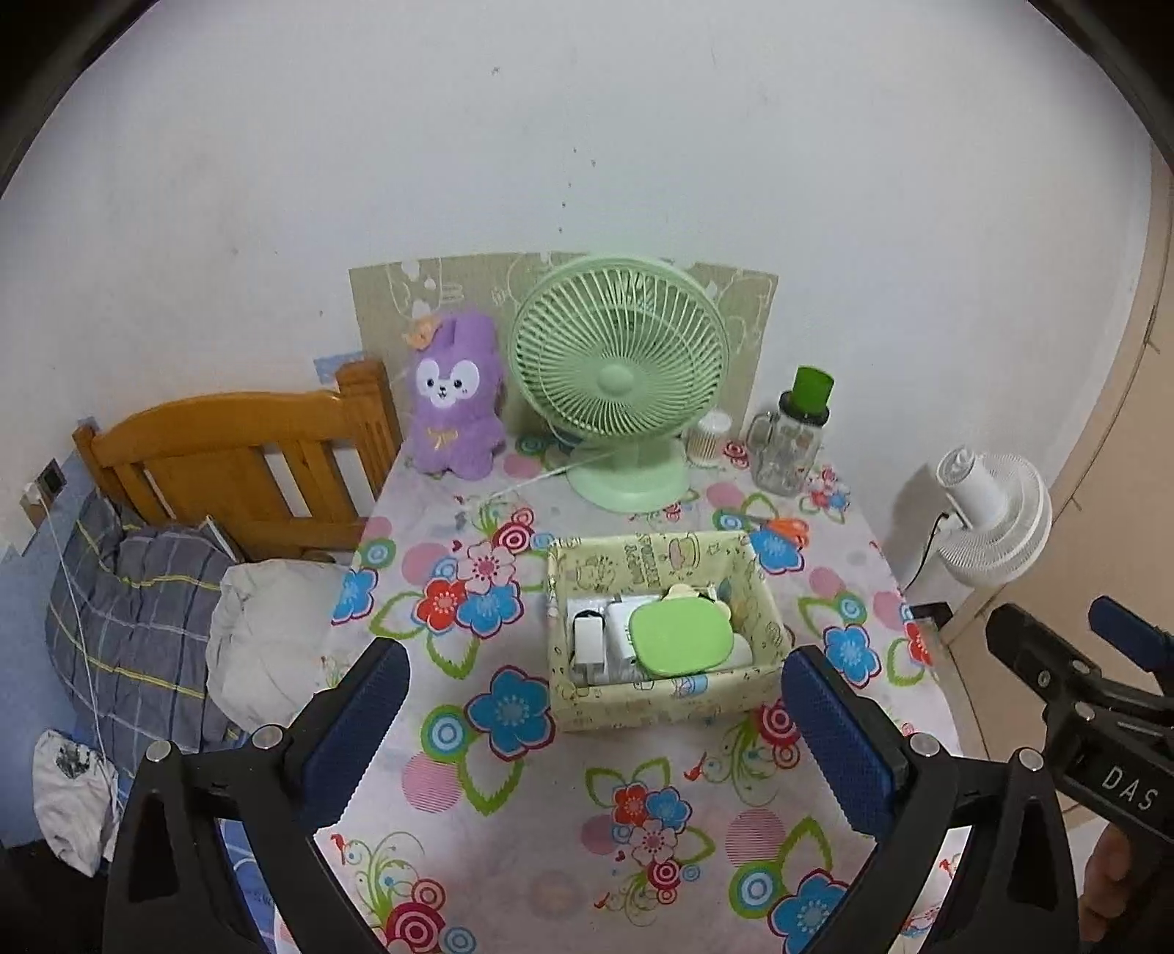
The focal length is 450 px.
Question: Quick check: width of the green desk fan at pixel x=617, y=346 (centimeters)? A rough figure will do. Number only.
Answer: 21

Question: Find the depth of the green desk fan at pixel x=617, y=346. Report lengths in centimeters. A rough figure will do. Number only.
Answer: 38

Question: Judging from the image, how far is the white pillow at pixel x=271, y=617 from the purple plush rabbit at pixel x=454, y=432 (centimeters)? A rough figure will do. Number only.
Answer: 36

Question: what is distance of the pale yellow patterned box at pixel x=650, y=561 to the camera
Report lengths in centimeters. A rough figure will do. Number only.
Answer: 44

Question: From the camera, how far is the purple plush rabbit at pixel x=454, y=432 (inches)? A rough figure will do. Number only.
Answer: 22

